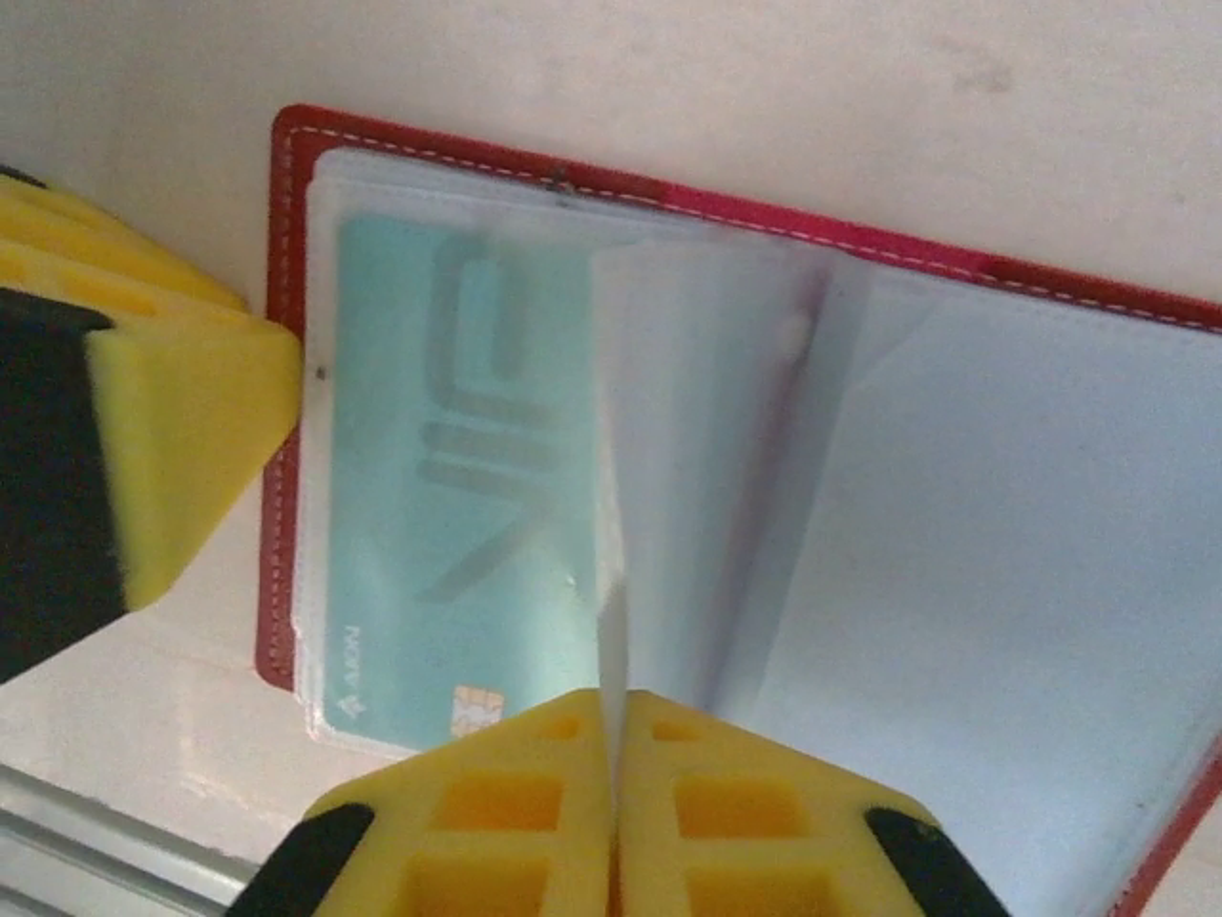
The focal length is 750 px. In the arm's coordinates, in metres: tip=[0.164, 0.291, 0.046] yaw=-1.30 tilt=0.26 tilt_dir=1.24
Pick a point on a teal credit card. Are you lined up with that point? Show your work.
Teal credit card: at (461, 530)
Where the gripper would land: (655, 613)
Gap right in the picture ≈ -0.032 m
Gap up in the picture ≈ 0.011 m
Picture right, in the arm's axes = (cos(yaw), sin(yaw)) = (cos(-1.30), sin(-1.30)) = (0.267, -0.964)
Picture up, in the arm's axes = (-sin(yaw), cos(yaw)) = (0.964, 0.267)
Move = gap right × picture right + gap up × picture up = -0.032 × (0.267, -0.964) + 0.011 × (0.964, 0.267) = (0.002, 0.034) m
Goal = tip + move = (0.164, 0.291) + (0.002, 0.034) = (0.166, 0.325) m
Length of the move = √(0.002² + 0.034²) = 0.034 m
Lined up (within 0.02 m)? 0.034 ≥ 0.02, so no
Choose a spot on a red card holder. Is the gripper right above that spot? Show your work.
Red card holder: at (308, 132)
Where the gripper would land: (655, 613)
Gap right in the picture ≈ -0.055 m
Gap up in the picture ≈ 0.072 m
Picture right, in the arm's axes = (cos(yaw), sin(yaw)) = (cos(-1.30), sin(-1.30)) = (0.267, -0.964)
Picture up, in the arm's axes = (-sin(yaw), cos(yaw)) = (0.964, 0.267)
Move = gap right × picture right + gap up × picture up = -0.055 × (0.267, -0.964) + 0.072 × (0.964, 0.267) = (0.055, 0.072) m
Goal = tip + move = (0.164, 0.291) + (0.055, 0.072) = (0.219, 0.363) m
Length of the move = √(0.055² + 0.072²) = 0.091 m
Lined up (within 0.02 m)? 0.091 ≥ 0.02, so no
